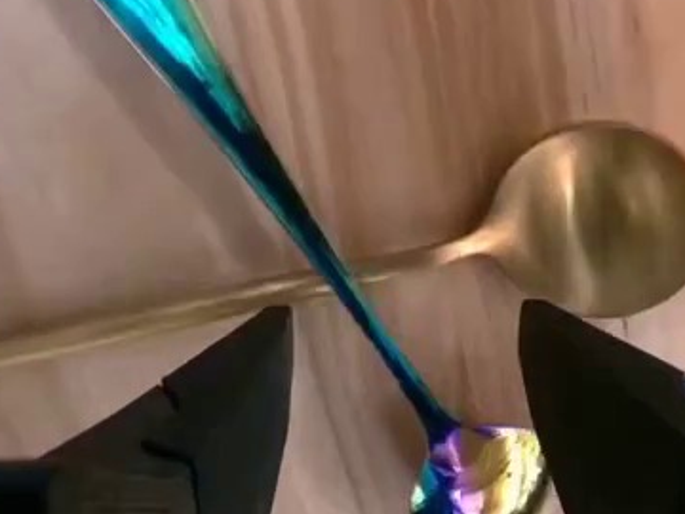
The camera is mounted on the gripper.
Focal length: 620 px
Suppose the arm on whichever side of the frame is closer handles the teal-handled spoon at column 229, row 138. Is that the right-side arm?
no
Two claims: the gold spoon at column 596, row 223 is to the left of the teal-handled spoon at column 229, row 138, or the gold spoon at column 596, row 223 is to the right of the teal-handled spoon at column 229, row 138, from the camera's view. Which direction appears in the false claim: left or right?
left
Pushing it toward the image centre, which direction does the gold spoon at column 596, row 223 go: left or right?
left
